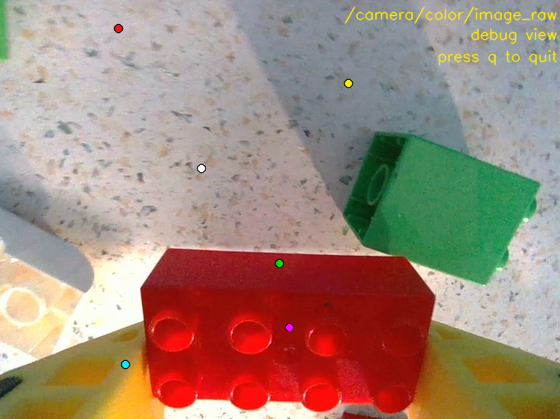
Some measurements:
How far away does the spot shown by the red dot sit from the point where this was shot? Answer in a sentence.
The spot shown by the red dot is at a depth of 0.107 m.
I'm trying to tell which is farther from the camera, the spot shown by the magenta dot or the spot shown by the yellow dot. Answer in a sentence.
As for the spot shown by the magenta dot and the spot shown by the yellow dot, the farther away is the spot shown by the yellow dot.
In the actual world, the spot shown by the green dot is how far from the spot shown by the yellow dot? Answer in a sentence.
Measured point to point, the spot shown by the green dot and the spot shown by the yellow dot are 0.066 m apart.
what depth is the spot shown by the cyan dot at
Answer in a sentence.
Measured from the camera, the spot shown by the cyan dot is 0.070 m away.
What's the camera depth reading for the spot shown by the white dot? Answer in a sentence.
From where the picture was taken, the spot shown by the white dot is about 0.118 m away.
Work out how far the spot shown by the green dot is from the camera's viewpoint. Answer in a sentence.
The depth of the spot shown by the green dot is 0.082 m.
